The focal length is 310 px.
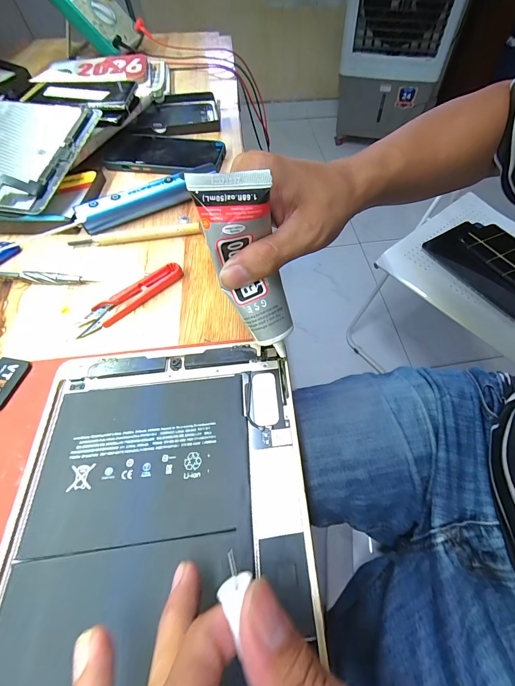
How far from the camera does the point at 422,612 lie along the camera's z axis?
0.977 ft

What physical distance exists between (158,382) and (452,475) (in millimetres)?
300

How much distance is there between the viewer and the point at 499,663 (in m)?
0.264

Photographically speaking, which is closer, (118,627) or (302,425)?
(118,627)

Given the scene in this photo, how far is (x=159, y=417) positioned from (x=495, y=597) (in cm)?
33.3

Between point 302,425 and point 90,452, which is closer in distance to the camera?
point 90,452

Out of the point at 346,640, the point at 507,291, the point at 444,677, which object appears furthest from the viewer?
the point at 507,291

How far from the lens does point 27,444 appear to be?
0.748 feet

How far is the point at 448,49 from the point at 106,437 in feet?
6.935

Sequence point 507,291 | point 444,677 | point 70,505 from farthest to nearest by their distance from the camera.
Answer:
point 507,291 > point 444,677 > point 70,505

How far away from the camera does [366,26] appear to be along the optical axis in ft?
3.668

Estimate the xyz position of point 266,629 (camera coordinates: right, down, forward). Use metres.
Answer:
(0.005, 0.093, 0.114)

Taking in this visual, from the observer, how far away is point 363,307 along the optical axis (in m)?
1.041

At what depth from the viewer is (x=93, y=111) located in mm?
368

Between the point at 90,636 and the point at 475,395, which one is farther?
the point at 475,395

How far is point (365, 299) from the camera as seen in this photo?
3.368ft

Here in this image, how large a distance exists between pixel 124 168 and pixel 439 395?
0.477m

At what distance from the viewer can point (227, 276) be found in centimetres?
18.5

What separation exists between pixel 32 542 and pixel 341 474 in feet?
0.817

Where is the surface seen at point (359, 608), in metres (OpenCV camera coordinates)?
(0.105, 0.257, 0.330)

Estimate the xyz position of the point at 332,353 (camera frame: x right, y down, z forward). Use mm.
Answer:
(263, 24, 1031)

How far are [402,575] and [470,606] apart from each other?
2.32 inches

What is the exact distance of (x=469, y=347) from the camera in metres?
0.990
